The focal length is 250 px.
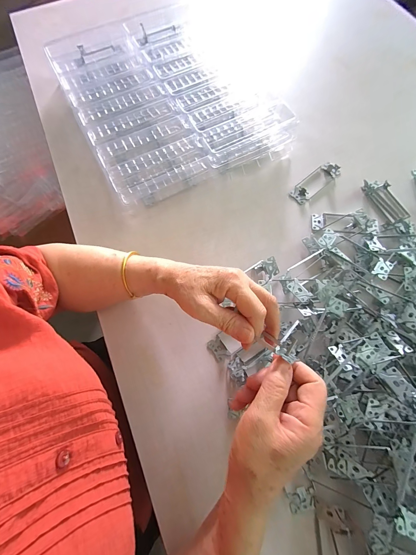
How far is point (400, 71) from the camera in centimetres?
53.1

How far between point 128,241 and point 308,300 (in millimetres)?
305

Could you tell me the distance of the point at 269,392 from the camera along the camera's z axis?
0.234 metres

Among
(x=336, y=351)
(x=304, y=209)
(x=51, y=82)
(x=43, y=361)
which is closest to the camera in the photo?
(x=43, y=361)

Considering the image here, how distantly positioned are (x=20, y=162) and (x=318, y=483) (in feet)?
2.650

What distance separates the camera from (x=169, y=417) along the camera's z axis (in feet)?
1.102

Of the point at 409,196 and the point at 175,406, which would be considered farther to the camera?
the point at 409,196

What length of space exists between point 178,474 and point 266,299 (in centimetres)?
24.9

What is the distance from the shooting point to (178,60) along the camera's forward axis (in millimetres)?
516

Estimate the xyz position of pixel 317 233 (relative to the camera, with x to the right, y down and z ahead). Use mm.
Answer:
(179, -72, 407)

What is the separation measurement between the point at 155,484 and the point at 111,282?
10.29 inches

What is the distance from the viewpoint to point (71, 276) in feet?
1.121

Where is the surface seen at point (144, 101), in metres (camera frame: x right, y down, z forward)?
(-0.125, -0.349, 0.491)

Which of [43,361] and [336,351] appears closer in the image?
[43,361]

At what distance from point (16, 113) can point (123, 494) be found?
84.5cm

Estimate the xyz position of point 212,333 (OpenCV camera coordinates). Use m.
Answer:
(0.006, 0.083, 0.370)

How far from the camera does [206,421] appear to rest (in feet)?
1.084

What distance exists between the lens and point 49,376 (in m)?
0.234

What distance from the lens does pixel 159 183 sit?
42.3 cm

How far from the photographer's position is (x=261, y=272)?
0.399 m

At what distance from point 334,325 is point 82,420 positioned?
321 millimetres

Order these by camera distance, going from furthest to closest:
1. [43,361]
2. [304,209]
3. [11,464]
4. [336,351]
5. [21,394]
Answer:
[304,209], [336,351], [43,361], [21,394], [11,464]
